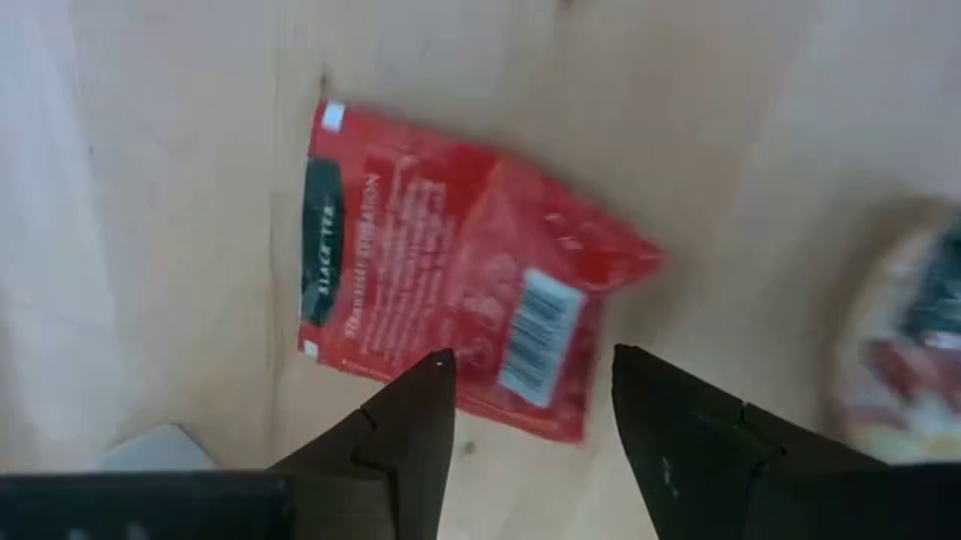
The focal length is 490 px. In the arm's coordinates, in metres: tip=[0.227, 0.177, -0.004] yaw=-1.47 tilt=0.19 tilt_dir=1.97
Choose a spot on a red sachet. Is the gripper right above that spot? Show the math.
Red sachet: pixel (457, 293)
Spot straight below the gripper: (529, 359)
Offset right in the image ≈ -0.016 m
Offset up in the image ≈ 0.016 m
Image right, in the arm's axes = (cos(yaw), sin(yaw)) = (cos(-1.47), sin(-1.47)) = (0.101, -0.995)
Image up, in the arm's axes = (-sin(yaw), cos(yaw)) = (0.995, 0.101)
Move = offset right × image right + offset up × image up = -0.016 × (0.101, -0.995) + 0.016 × (0.995, 0.101) = (0.014, 0.018) m
Target = tip + move = (0.227, 0.177) + (0.014, 0.018) = (0.241, 0.195) m
Distance to move = √(0.014² + 0.018²) = 0.023 m
Lined up (within 0.02 m)? 0.023 ≥ 0.02, so no
